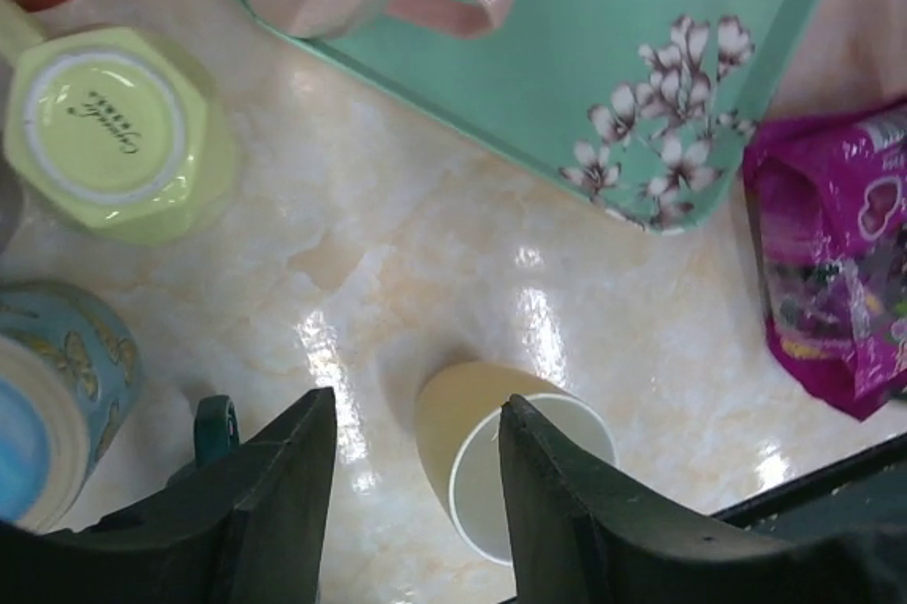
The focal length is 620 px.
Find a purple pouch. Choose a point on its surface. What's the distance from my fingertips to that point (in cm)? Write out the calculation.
Where the fingertips would meet: at (414, 411), depth ≈ 14.9 cm
Purple pouch: at (825, 179), depth ≈ 31.7 cm
Forward = object depth - fingertip depth = 31.7 - 14.9 = 16.8 cm
Right of the fingertips ≈ 21.4 cm
Down from the fingertips ≈ -9.8 cm
Total distance = √(forward² + right² + down²) = √(16.8² + 21.4² + (-9.8)²) = 28.9 cm
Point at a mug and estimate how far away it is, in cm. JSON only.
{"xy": [459, 402], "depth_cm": 29.1}
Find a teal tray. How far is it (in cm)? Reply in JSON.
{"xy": [626, 81], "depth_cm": 34.4}
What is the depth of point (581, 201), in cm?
35.6
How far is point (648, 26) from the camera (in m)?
0.34
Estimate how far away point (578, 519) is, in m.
0.08
